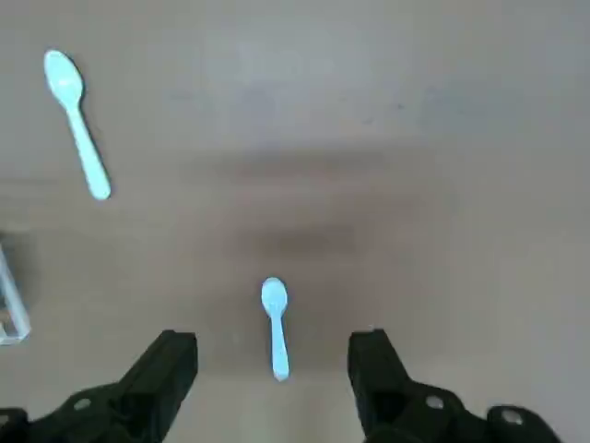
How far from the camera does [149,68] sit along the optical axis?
379 millimetres

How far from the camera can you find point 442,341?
48.8cm

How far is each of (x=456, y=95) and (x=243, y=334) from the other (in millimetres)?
392

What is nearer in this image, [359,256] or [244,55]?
[244,55]

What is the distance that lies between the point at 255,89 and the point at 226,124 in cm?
4.9

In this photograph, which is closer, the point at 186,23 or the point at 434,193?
the point at 186,23

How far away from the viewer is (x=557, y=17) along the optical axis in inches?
14.50

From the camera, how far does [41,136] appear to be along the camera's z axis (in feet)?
1.310

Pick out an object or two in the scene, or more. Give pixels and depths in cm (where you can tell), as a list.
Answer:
- blue spoon [273,329]: 47.7 cm
- green spoon [76,124]: 39.2 cm
- wire rack [8,309]

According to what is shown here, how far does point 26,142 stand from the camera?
402mm

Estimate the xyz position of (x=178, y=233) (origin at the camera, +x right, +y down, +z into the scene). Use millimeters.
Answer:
(-146, 9, 436)

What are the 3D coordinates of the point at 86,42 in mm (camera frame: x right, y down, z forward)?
(-222, -192, 371)

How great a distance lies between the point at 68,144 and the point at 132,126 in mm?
78

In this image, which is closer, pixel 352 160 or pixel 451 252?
pixel 352 160

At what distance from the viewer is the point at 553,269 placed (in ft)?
1.493

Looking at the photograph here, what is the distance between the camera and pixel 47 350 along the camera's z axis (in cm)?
48.6

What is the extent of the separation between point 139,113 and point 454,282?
43.3cm

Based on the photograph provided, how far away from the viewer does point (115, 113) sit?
0.393 m
